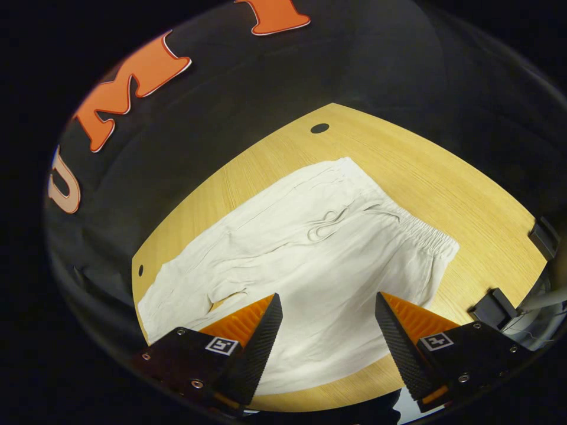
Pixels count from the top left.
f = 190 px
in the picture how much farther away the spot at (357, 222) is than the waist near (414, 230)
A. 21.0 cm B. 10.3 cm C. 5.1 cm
C.
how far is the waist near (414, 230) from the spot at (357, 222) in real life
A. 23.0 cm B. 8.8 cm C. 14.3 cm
B.
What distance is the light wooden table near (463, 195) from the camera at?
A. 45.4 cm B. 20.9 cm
B.
